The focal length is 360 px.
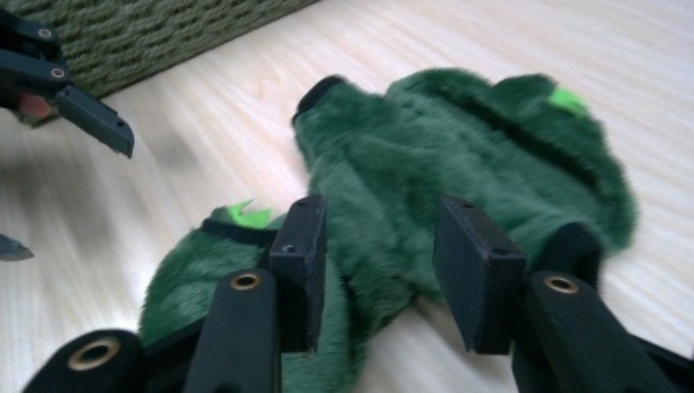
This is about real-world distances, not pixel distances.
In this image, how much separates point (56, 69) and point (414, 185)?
188 millimetres

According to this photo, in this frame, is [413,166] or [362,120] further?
[362,120]

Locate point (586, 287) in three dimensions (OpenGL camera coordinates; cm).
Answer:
(4.4, -1.7, -6.5)

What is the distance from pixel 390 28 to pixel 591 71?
0.158m

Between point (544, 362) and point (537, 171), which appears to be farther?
point (537, 171)

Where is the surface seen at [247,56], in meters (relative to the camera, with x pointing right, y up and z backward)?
(-0.084, 0.119, -0.302)

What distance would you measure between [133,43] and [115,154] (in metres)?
0.093

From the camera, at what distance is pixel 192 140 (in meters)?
0.251

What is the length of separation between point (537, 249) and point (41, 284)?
0.828 ft

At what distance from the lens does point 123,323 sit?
0.593 feet

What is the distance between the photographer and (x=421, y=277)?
14.8 cm

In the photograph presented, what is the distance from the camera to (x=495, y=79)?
0.258 m

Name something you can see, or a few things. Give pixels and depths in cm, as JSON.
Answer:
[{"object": "basket", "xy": [154, 31], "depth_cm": 27.8}]

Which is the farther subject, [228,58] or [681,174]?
[228,58]

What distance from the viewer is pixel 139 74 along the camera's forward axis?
291mm

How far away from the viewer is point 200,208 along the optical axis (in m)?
0.216

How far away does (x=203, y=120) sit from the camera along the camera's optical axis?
0.859ft

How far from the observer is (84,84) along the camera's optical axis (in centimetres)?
27.2
